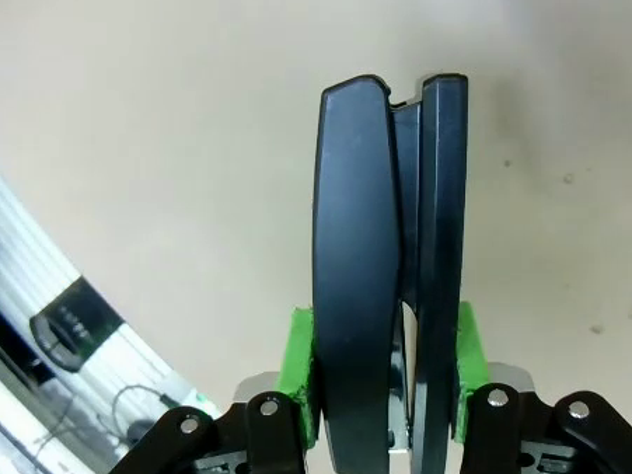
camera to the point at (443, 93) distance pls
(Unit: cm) I'd say 10.1 centimetres.
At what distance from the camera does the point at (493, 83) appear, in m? Roughly 0.182 metres from the viewpoint.
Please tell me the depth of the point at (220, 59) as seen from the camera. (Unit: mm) It's about 220 millimetres away.
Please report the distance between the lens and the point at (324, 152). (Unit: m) Estimated at 0.113 metres.
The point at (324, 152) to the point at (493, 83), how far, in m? Straight line: 0.104 metres.
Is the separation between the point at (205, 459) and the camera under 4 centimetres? No
